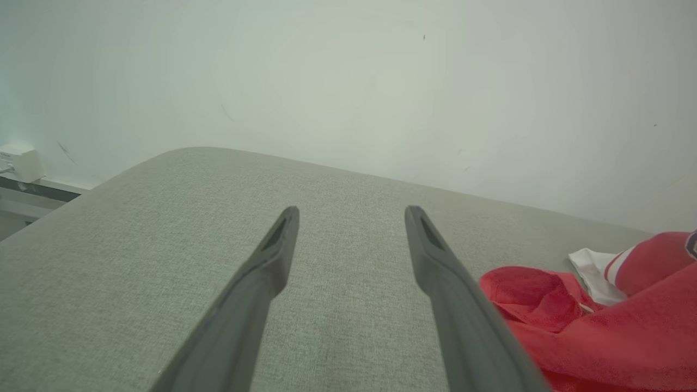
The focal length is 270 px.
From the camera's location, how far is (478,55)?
1.690 ft

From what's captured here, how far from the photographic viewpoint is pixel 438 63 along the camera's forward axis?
1.723ft

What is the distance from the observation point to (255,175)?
377 millimetres

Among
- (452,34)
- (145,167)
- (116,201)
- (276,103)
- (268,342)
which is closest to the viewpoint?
(268,342)

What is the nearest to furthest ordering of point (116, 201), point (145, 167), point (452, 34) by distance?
point (116, 201) → point (145, 167) → point (452, 34)

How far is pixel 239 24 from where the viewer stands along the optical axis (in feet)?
1.668

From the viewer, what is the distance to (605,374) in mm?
164

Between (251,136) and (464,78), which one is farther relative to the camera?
(251,136)

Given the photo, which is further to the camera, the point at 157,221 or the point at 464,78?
the point at 464,78

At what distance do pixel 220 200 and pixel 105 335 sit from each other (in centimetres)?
17.4

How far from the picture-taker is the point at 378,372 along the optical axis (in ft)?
0.585

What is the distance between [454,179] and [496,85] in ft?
0.724

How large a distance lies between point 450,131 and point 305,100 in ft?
1.085

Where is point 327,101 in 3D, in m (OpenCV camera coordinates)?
(-0.048, -0.232, 0.569)

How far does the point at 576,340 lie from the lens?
18.6 centimetres

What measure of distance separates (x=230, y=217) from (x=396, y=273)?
0.609ft

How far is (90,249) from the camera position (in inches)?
8.76

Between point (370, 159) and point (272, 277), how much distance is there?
56.8 centimetres

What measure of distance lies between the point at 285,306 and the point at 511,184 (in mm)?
638

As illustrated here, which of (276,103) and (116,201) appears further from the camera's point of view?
(276,103)

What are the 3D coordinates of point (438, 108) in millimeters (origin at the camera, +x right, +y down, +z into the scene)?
(192, -216, 564)

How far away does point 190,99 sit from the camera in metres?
0.578

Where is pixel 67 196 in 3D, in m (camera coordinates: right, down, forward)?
(-0.796, -0.030, 0.691)
